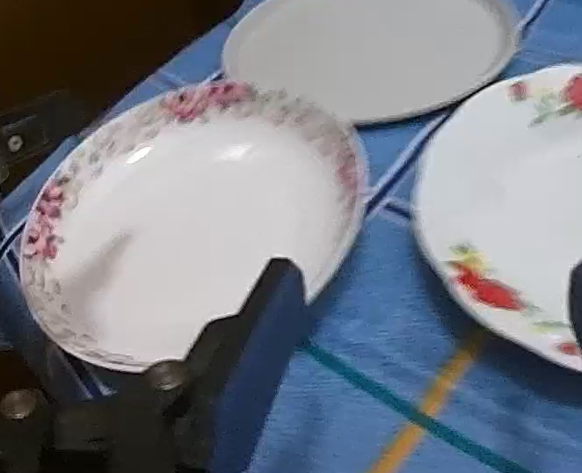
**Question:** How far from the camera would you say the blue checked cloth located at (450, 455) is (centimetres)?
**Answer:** 17.1 cm from the camera.

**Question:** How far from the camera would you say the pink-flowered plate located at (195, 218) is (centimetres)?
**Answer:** 27.0 cm from the camera.

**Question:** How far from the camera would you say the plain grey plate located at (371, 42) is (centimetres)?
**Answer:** 34.4 cm from the camera.

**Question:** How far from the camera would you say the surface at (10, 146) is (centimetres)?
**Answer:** 17.1 cm from the camera.

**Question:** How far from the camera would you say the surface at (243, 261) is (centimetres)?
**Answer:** 24.6 cm from the camera.

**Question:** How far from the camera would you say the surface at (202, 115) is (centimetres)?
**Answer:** 30.2 cm from the camera.

